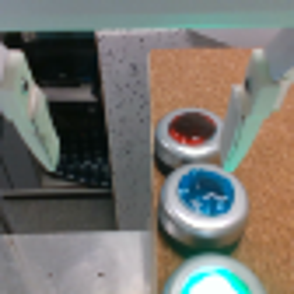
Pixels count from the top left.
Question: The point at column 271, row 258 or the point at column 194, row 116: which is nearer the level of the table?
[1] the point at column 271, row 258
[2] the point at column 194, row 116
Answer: 1

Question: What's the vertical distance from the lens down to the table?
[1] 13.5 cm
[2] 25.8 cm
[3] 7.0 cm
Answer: 2

